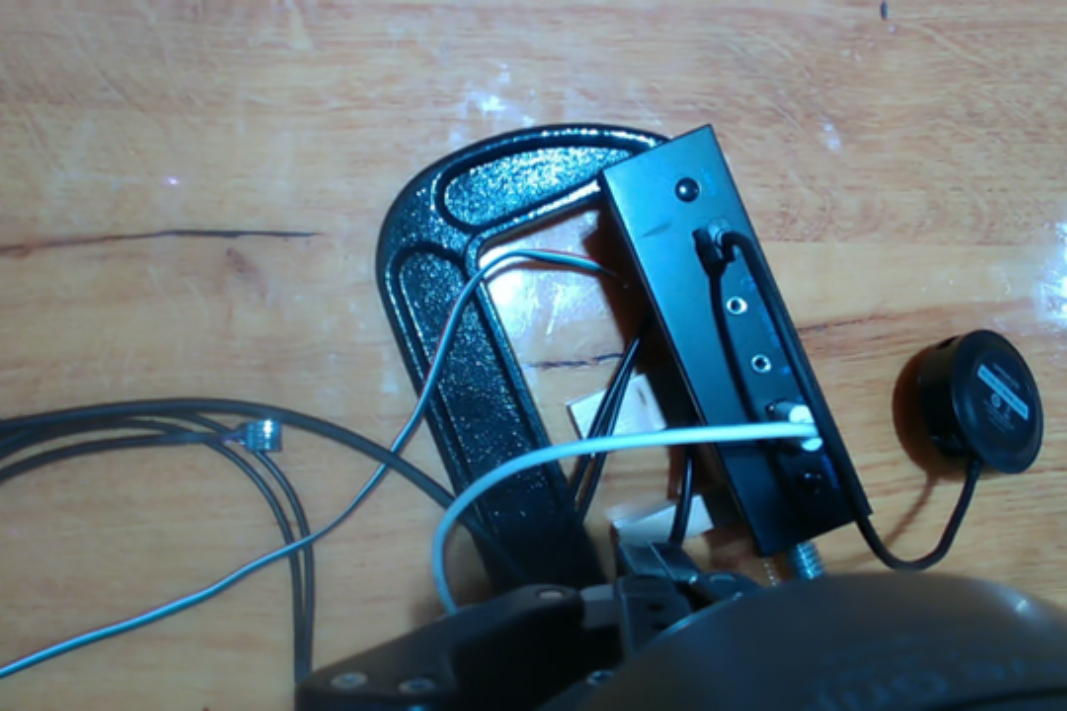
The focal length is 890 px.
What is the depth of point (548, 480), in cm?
38.2
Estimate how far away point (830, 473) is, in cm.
31.3
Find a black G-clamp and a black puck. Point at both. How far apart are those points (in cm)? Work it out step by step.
Black G-clamp: pixel (534, 174), depth ≈ 38.5 cm
Black puck: pixel (979, 388), depth ≈ 36.2 cm
Gap in the image plane ≈ 20.0 cm
Depth gap = 38.5 - 36.2 = 2.3 cm
Straight-line distance = √(gap in the image plane² + depth gap²) = √(20.0² + 2.3²) = 20.1 cm
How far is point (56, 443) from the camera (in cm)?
39.0
